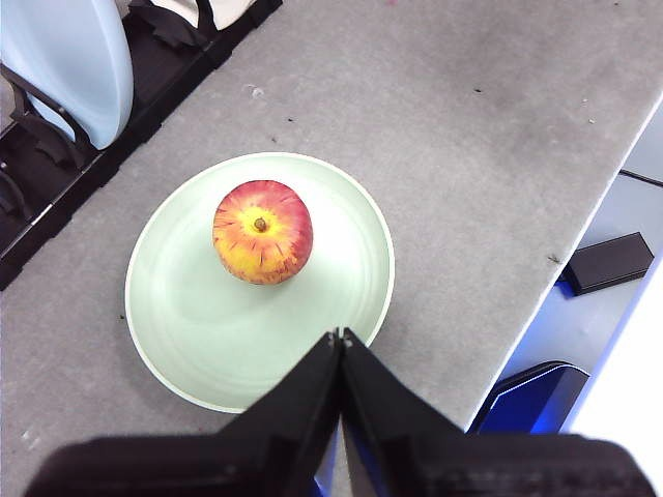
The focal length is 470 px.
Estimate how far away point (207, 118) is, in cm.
43.0
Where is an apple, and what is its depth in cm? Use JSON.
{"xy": [261, 232], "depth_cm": 31.0}
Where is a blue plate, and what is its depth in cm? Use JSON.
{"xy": [67, 62], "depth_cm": 39.1}
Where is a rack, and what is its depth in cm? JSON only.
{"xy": [77, 137], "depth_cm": 38.9}
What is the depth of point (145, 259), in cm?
36.0
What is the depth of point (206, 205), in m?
0.386
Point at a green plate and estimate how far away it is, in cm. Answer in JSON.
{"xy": [228, 337], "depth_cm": 34.7}
